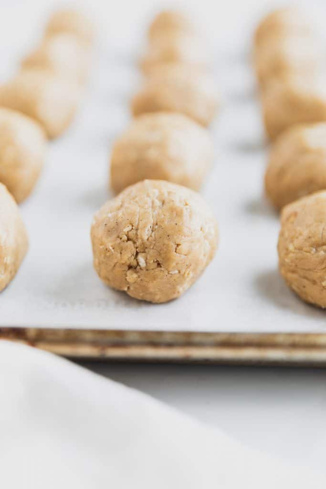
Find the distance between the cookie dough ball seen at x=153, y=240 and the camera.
~0.257 m
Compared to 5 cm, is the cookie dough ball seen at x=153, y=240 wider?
No
